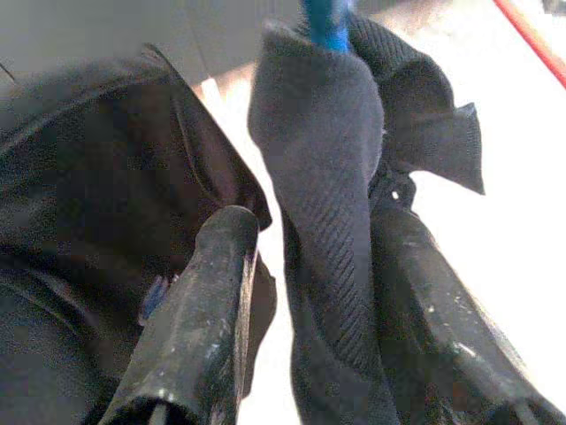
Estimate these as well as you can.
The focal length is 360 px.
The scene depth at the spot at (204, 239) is 8 centimetres.
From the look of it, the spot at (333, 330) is 7 centimetres from the camera.
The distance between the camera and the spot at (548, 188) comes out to 86 centimetres.
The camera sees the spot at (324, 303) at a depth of 7 centimetres.
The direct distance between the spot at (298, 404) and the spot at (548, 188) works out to 101 centimetres.
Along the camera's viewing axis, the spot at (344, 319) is 7 centimetres out.
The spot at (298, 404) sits 9 centimetres from the camera.
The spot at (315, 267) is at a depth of 7 centimetres.
